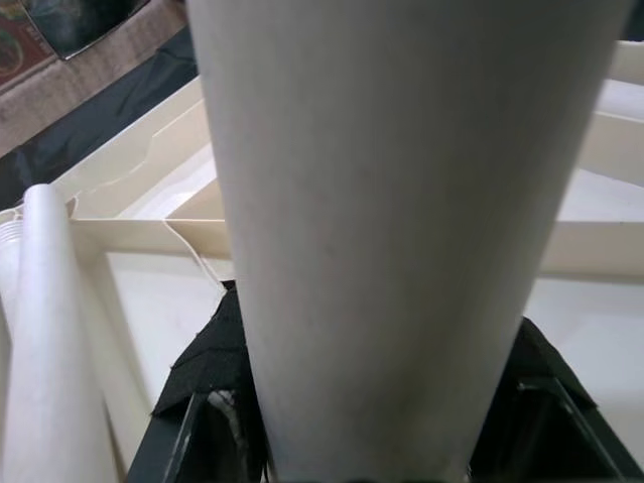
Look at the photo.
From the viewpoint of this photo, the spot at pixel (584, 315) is 16.1 cm away.
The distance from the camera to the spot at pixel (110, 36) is 87.4 cm.
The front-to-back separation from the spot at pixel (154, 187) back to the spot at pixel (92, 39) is 53.0 cm.
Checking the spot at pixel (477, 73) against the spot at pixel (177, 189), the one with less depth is the spot at pixel (477, 73).
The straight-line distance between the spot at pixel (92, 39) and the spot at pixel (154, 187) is 73.9 cm.
